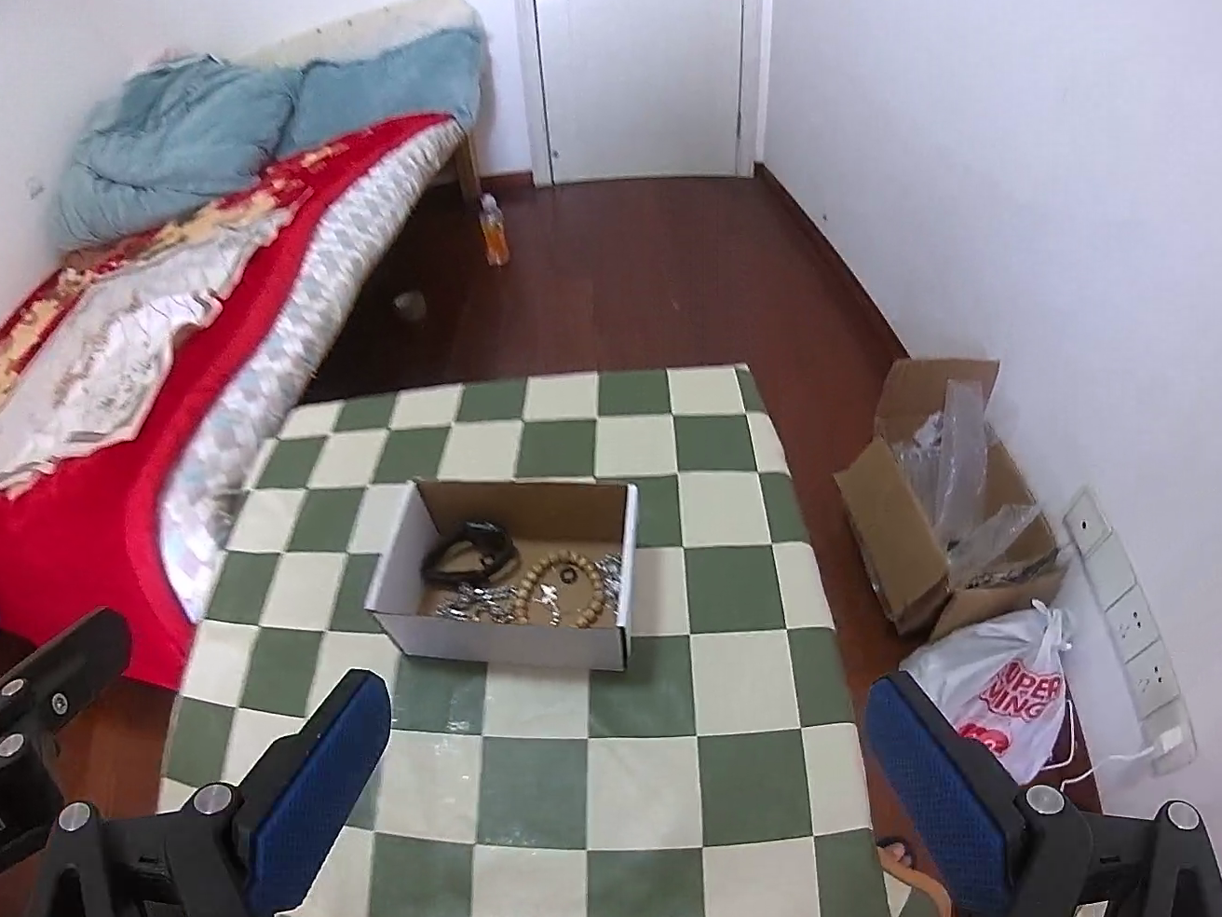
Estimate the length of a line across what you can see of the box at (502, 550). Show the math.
Physical size ≈ 14.0 cm
Endpoints: (495, 662), (507, 482)
Size in pixels = √((507 - 495)² + (662 - 482)²) = 180 px
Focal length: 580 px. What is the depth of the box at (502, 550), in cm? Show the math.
Distance from the camera = focal length · physical size / size in pixels = 580 · 14.0 / 180 = 45.1 cm
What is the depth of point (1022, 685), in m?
0.596
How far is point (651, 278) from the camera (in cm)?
161.4
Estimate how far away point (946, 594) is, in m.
0.737
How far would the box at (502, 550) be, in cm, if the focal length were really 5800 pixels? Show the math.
Distance from the camera = focal length · physical size / size in pixels = 5800 · 14.0 / 180 = 451.1 cm
